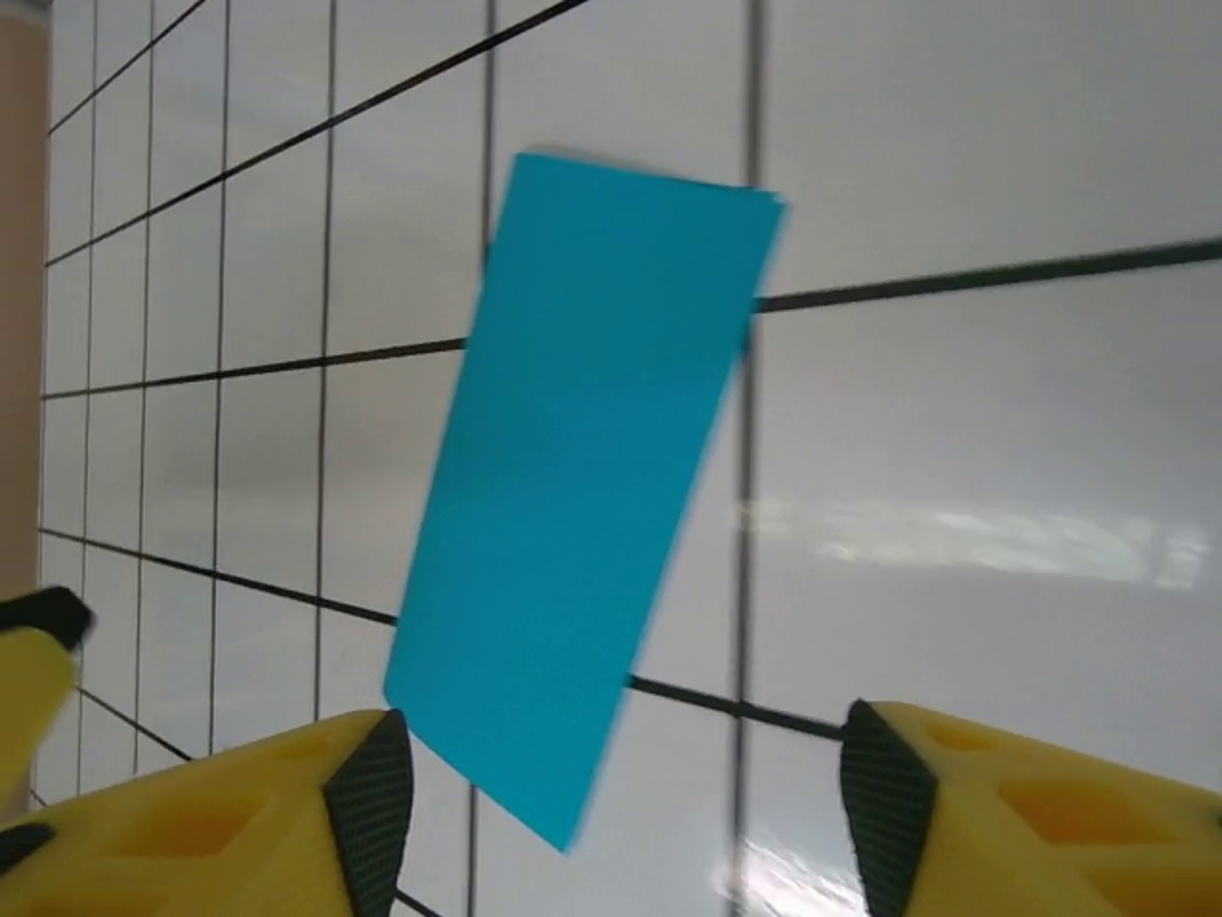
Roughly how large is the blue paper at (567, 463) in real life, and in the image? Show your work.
Actual size: about 19.8 cm
Edges: (473, 781), (652, 177)
Size in pixels = sqrt((652 - 473)^2 + (781 - 177)^2) = 630 px
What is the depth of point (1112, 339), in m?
0.139
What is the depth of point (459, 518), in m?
0.257
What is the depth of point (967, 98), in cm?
15.5
